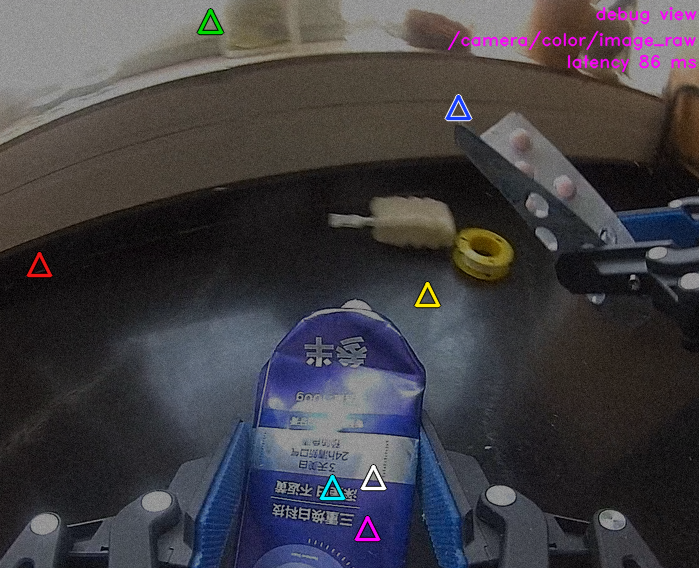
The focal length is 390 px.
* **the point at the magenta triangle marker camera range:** 3.3 in
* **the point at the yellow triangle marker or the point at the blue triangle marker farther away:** The point at the blue triangle marker
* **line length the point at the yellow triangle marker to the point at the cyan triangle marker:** 10.8 in
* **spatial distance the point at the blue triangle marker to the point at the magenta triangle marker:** 17.7 in
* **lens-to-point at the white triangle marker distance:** 3.6 in
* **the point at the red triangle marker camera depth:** 15.2 in
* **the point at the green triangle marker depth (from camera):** 14.0 in
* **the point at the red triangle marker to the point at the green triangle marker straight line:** 14.3 in
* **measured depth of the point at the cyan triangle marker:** 3.6 in
